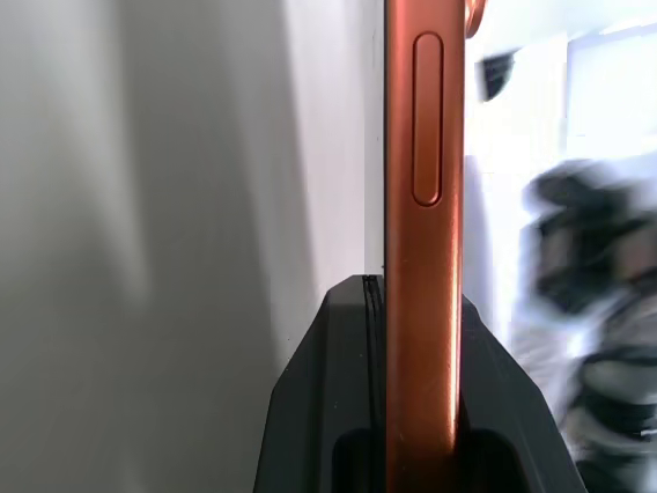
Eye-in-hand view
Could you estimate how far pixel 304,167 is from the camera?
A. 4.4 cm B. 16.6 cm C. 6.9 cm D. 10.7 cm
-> B
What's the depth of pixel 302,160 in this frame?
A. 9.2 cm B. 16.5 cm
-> B
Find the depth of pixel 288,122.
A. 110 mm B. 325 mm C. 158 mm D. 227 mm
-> C
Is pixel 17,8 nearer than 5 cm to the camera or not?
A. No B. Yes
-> A
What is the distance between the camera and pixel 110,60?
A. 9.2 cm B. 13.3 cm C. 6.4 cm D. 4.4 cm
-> A
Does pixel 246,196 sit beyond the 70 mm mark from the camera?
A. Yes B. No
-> A
